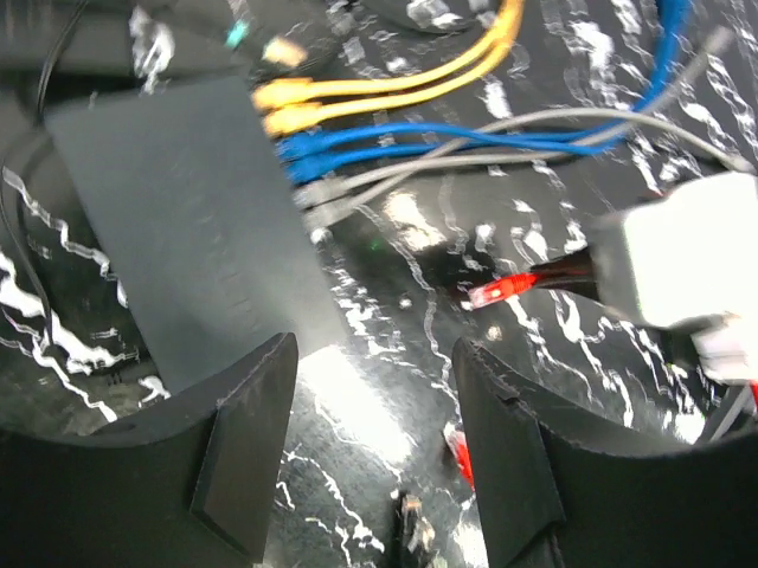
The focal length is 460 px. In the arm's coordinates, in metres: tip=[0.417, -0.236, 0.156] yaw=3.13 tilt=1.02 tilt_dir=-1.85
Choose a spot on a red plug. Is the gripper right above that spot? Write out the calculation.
Red plug: pixel (499, 290)
Going straight down, the gripper lands at: (283, 339)
Error right in the image: about 0.136 m
Error up in the image: about 0.034 m
Image right, in the arm's axes = (cos(yaw), sin(yaw)) = (cos(3.13), sin(3.13)) = (-1.000, 0.012)
Image up, in the arm's axes = (-sin(yaw), cos(yaw)) = (-0.012, -1.000)
Move = error right * image right + error up * image up = 0.136 * (-1.000, 0.012) + 0.034 * (-0.012, -1.000) = (-0.136, -0.032) m
Goal = tip + move = (0.417, -0.236) + (-0.136, -0.032) = (0.281, -0.268) m
Length of the move = sqrt((-0.136)^2 + (-0.032)^2) = 0.140 m
Lined up (within 0.02 m)? 0.140 >= 0.02, so no
